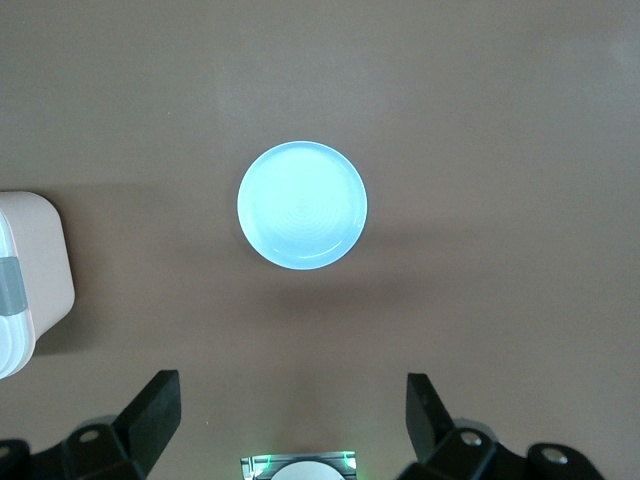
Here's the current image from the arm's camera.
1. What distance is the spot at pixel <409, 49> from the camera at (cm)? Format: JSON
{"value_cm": 52.6}
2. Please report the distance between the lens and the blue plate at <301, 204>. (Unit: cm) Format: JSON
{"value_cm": 56.4}
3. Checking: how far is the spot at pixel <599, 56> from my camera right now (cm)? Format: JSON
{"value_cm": 53.5}
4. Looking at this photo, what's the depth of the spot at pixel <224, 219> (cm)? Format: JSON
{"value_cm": 57.0}
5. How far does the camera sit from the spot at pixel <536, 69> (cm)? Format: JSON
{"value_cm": 53.6}
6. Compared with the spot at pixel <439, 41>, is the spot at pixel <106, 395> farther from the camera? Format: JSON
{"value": true}
